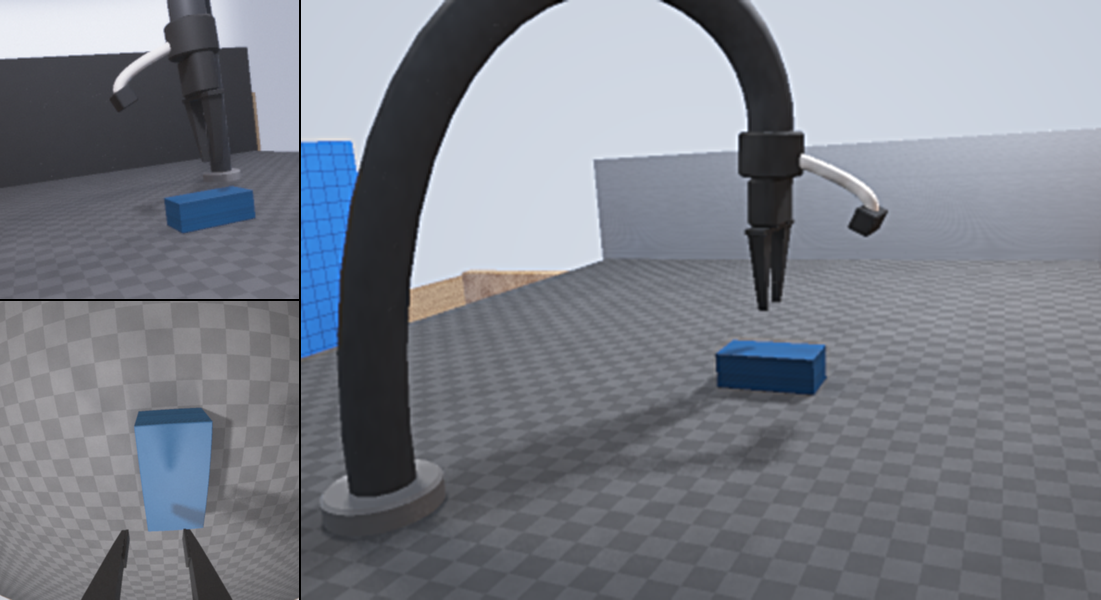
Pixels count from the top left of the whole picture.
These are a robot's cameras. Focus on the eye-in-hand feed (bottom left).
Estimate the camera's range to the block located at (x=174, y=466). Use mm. About 150 millimeters
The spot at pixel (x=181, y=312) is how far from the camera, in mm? About 131 millimeters
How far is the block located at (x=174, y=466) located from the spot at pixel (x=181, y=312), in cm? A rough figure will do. About 13 centimeters
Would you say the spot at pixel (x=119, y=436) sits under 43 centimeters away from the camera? Yes
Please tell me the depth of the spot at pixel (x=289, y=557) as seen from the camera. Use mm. About 291 millimeters
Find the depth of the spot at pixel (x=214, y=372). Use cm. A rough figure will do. About 15 centimeters
